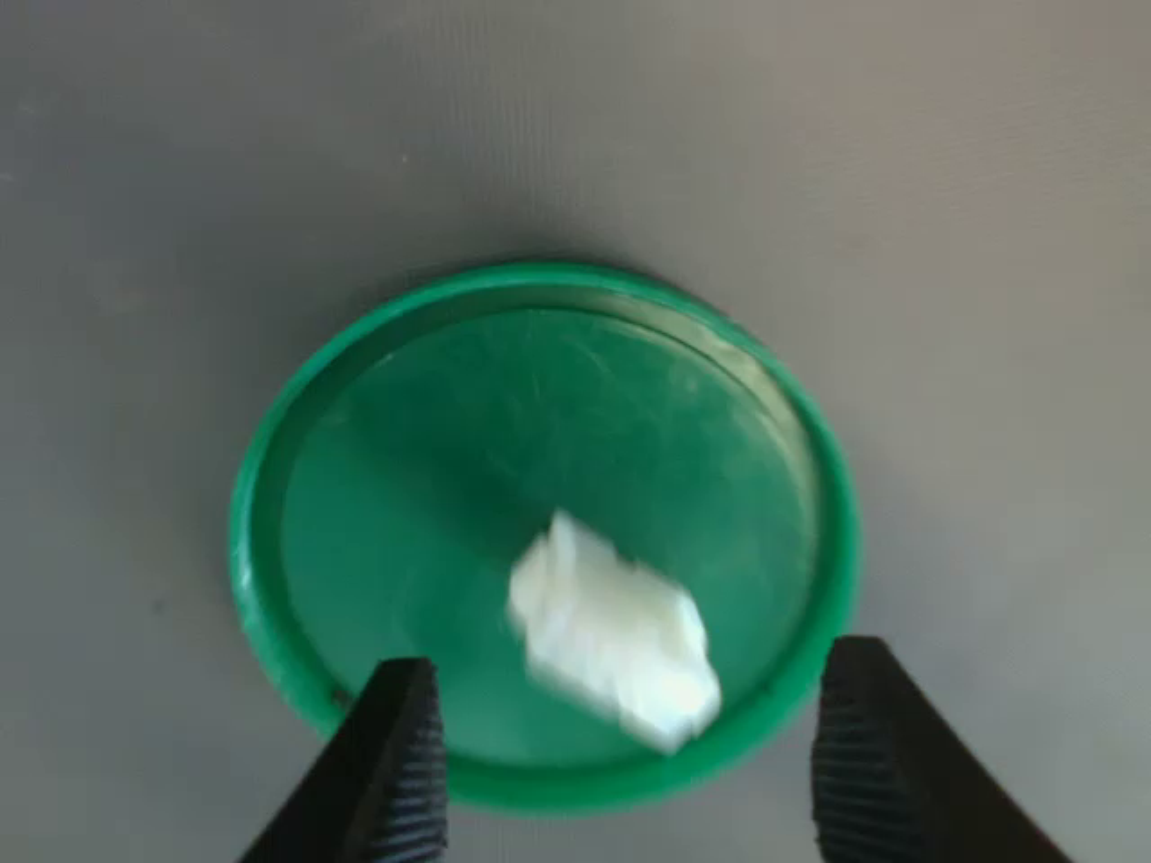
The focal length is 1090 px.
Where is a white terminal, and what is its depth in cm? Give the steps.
Pixel: (612, 630)
Opposite edges: (511, 572), (720, 706)
Apparent size = sqrt((720 - 511)**2 + (706 - 572)**2) = 248 px
Physical size ~ 3.6 cm
Distance = focal length * physical size / apparent size = 1090 * 3.6 / 248 = 15.8 cm
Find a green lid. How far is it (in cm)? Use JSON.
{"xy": [540, 414], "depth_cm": 14.8}
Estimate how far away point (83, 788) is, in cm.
17.7
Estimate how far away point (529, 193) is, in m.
0.138
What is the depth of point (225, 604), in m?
0.163
